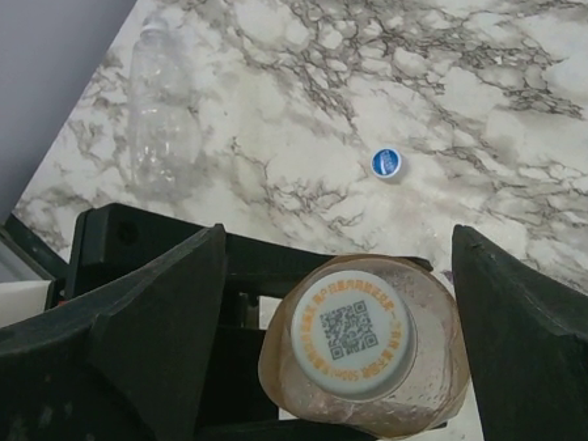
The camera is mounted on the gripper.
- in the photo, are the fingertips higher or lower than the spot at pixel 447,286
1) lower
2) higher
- 2
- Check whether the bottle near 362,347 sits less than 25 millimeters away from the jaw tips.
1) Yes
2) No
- 2
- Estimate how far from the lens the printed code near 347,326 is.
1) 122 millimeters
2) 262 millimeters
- 1
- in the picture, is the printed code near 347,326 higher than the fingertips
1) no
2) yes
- 1
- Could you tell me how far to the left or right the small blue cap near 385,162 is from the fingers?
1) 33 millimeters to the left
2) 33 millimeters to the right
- 2
